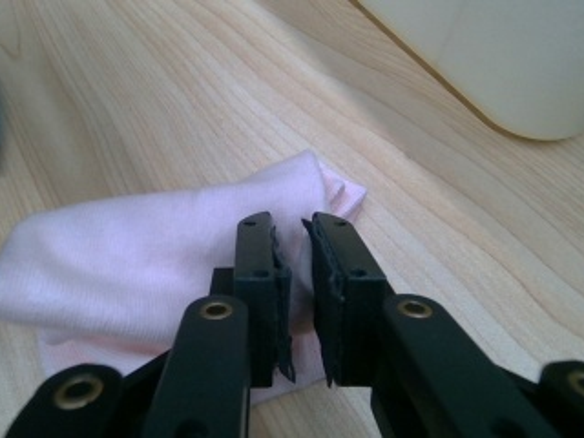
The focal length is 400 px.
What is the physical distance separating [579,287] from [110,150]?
6.65 inches

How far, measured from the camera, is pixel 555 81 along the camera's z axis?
141mm

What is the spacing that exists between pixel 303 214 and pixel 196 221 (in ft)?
0.082

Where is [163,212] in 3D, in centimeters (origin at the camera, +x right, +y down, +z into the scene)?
(-3.0, -0.1, 8.9)

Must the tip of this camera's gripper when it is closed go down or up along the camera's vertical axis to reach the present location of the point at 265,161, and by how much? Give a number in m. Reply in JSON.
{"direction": "up", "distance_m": 0.028}

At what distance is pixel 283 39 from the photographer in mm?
185

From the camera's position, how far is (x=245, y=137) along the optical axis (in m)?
0.154

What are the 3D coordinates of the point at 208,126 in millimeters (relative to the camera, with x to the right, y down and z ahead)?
(-33, -36, 155)

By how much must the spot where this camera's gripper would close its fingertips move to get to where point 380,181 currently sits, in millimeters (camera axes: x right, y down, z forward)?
(34, -20, 37)

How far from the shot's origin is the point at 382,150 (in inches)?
6.21

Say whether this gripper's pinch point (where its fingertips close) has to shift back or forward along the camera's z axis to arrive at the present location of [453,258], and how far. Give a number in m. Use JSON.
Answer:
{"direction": "forward", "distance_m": 0.025}

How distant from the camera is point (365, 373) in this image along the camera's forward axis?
7.2 centimetres

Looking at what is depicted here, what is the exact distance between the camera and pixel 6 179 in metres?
0.133

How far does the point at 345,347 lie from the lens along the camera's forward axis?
0.233 feet

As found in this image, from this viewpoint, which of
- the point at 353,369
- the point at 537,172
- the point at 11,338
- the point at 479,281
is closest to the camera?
the point at 353,369

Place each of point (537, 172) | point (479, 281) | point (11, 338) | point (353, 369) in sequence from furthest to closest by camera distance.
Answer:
point (537, 172) → point (479, 281) → point (11, 338) → point (353, 369)

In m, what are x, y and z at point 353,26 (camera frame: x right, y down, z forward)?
(0.029, -0.093, 0.194)

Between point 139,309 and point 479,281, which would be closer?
point 139,309

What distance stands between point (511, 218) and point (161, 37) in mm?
164

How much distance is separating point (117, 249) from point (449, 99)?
0.150 m

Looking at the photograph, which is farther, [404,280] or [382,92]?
[382,92]

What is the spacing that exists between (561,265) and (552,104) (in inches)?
2.22

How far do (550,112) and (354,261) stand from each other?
11.9 centimetres

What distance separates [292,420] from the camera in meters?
0.107

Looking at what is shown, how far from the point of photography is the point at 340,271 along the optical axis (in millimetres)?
74

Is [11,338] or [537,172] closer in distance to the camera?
[11,338]

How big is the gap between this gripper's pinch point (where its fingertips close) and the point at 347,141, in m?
0.063
